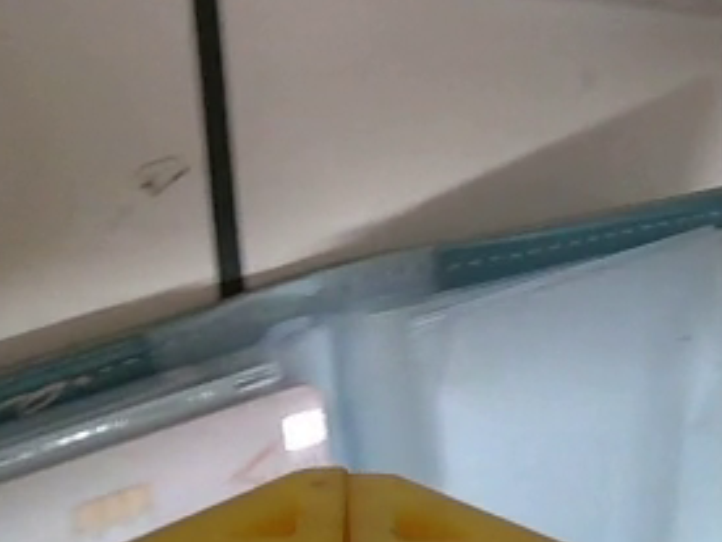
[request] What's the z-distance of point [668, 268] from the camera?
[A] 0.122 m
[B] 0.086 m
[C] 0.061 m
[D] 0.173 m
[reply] D
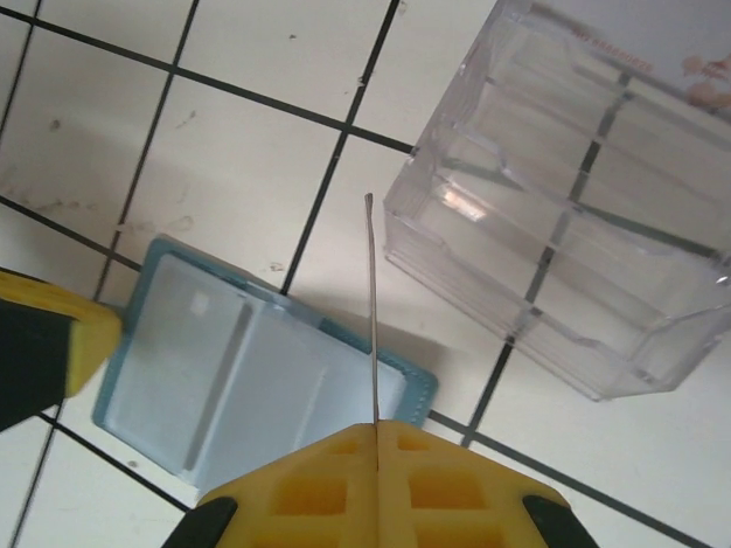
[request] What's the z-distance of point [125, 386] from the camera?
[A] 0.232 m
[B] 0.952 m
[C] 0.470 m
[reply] A
